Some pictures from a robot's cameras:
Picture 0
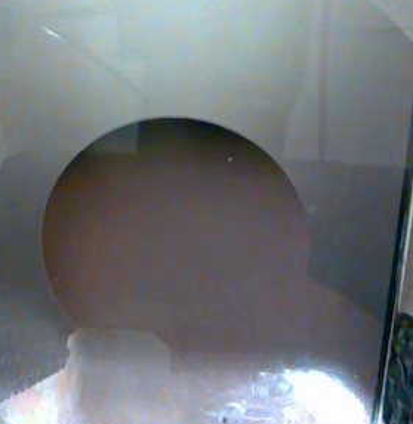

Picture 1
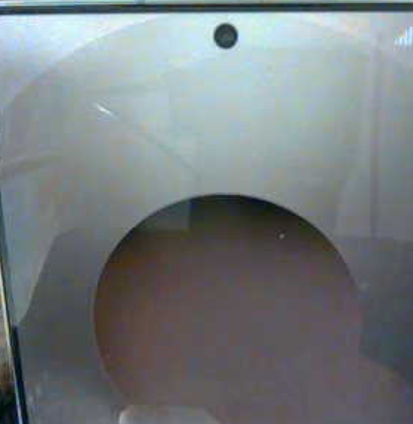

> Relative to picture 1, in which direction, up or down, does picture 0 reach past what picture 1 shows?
down
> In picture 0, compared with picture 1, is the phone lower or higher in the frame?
higher
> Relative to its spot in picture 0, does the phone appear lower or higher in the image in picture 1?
lower
